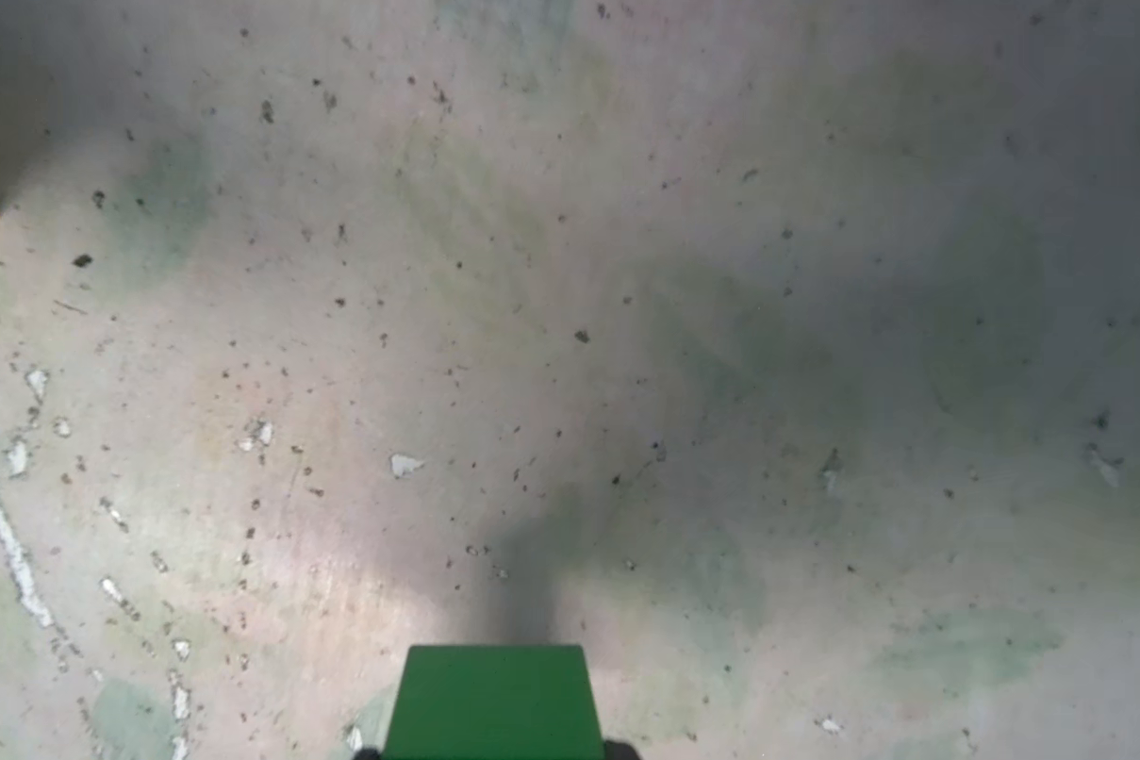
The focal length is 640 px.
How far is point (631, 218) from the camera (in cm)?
12.9
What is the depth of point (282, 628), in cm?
14.4
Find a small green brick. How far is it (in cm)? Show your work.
Location: (492, 756)
Opposite edges: (383, 755), (603, 755)
Size in pixels = 603 - 383 = 220 px
Actual size ≈ 3.0 cm
Depth = focal length * actual size / size in pixels = 640 * 3.0 / 220 = 8.7 cm
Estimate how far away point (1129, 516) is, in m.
0.139
